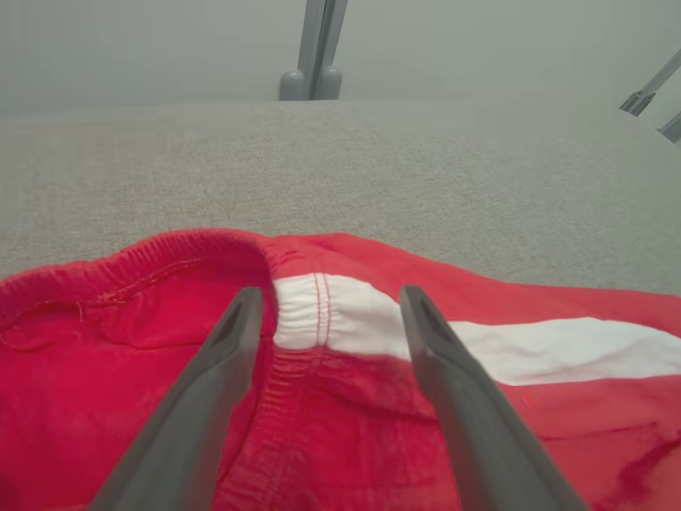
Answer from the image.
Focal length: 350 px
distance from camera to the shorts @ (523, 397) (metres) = 0.143
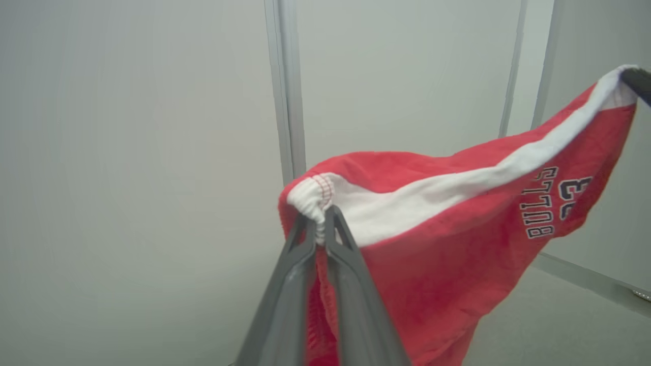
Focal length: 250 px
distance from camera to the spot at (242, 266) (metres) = 0.616
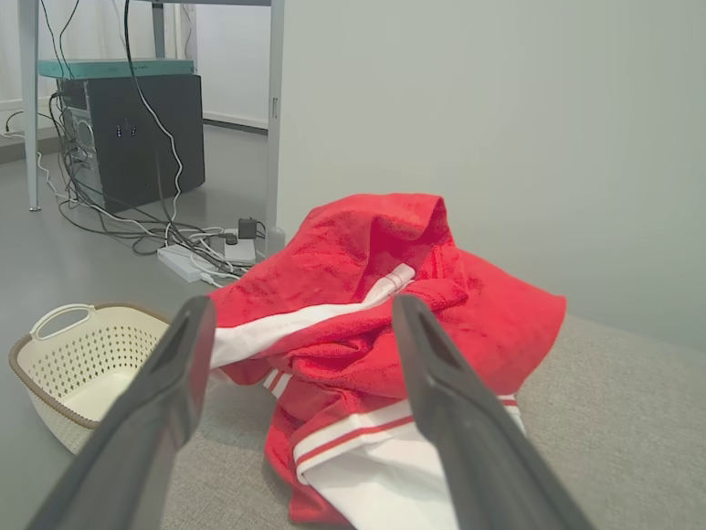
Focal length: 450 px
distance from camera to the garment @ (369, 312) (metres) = 0.258
